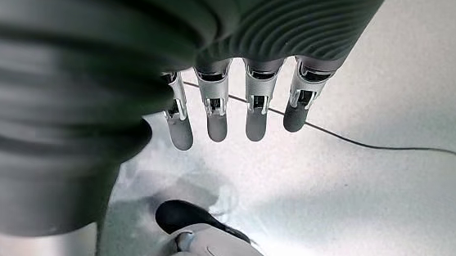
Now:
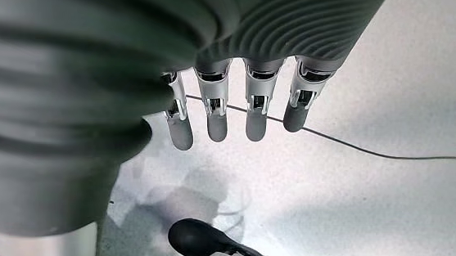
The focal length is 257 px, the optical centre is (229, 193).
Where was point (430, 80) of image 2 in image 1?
[411, 75]
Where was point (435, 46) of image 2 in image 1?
[417, 43]
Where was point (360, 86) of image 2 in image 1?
[345, 78]
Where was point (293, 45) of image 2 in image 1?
on the gripper
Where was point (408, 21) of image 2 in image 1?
[392, 18]
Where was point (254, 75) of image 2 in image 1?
on the gripper
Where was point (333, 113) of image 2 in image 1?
[319, 102]
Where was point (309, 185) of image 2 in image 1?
[294, 170]
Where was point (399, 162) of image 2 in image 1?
[380, 151]
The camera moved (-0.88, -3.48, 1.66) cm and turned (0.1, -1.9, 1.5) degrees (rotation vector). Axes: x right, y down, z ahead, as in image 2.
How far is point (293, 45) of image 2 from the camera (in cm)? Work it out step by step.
Same point in image 1: it moves with the camera, so can't triangulate
Depth ~ 8.6 cm
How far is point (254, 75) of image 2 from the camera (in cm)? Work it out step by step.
Same point in image 1: it moves with the camera, so can't triangulate
Depth ~ 14.8 cm
